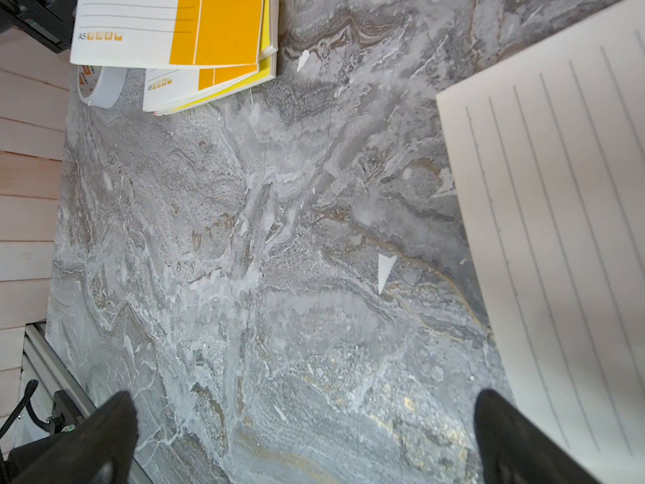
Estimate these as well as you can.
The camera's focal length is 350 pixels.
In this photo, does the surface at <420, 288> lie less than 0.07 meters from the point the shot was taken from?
No
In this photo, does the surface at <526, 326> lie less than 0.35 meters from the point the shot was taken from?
Yes
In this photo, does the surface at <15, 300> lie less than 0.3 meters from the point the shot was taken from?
No
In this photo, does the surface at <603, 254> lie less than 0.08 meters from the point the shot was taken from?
No
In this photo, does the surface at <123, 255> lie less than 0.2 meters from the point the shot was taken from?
No
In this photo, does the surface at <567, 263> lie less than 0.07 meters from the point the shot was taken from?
No
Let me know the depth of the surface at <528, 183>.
About 0.143 meters
